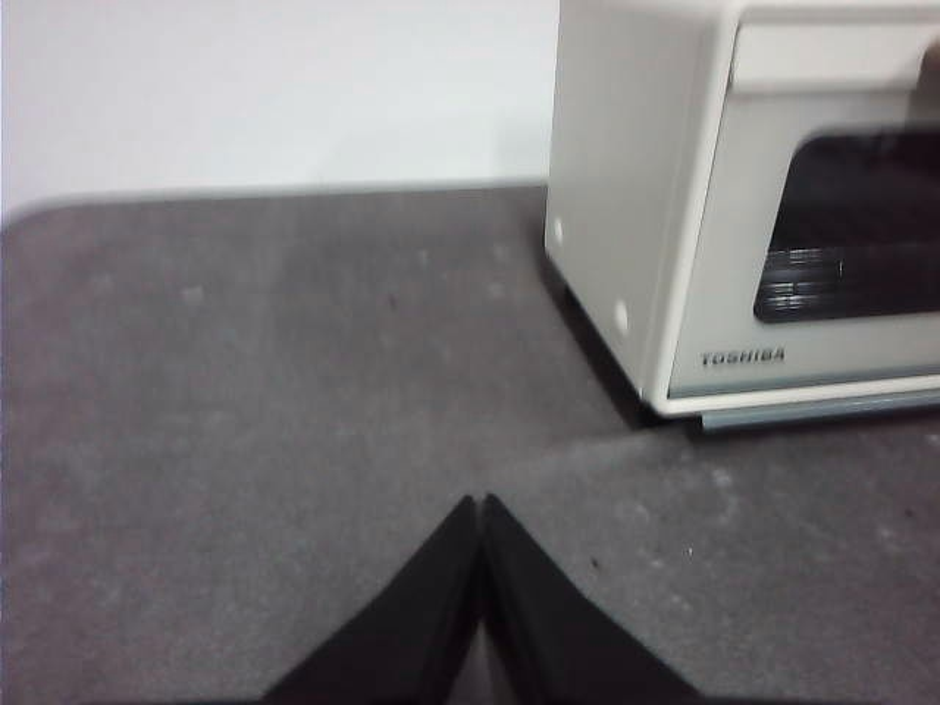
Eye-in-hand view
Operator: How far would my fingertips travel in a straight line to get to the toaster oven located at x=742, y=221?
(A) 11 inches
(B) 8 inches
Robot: (B) 8 inches
